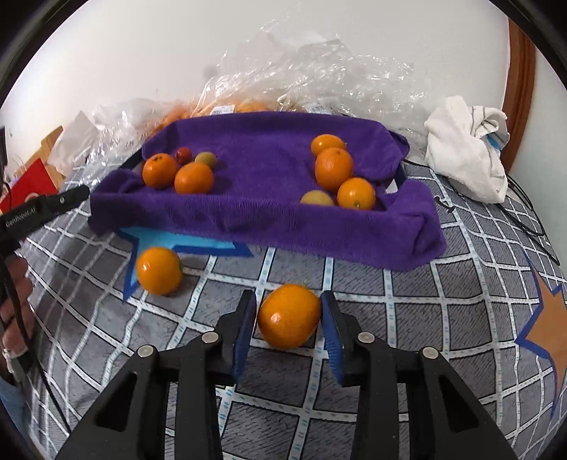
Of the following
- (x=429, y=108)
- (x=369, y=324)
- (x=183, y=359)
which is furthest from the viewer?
(x=429, y=108)

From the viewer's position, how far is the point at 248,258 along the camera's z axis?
6.18 inches

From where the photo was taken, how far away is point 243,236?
160mm

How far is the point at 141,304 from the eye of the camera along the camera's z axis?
0.129 metres

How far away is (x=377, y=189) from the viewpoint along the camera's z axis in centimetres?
19.2

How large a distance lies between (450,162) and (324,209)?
0.192 metres

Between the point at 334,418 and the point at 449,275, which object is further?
the point at 449,275

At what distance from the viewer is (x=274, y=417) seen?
0.278 feet

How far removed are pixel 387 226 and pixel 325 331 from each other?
0.256 feet

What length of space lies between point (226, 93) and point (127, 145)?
0.708 ft

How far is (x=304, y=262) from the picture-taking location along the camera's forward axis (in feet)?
0.502

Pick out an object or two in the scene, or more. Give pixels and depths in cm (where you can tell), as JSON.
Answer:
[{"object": "blue star-shaped mat", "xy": [198, 244], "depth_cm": 16.6}, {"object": "orange", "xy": [289, 316], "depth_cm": 9.8}, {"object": "bunched white cloth", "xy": [468, 159]}, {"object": "purple towel", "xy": [269, 198]}]

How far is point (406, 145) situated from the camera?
24.8 cm

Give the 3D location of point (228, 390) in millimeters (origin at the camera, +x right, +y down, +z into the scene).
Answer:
(-32, 80, 94)

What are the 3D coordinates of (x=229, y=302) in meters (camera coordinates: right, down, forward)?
(-0.037, 0.039, 0.133)

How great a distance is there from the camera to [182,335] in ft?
0.381

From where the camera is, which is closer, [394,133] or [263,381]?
[263,381]

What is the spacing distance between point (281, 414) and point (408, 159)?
0.313 m
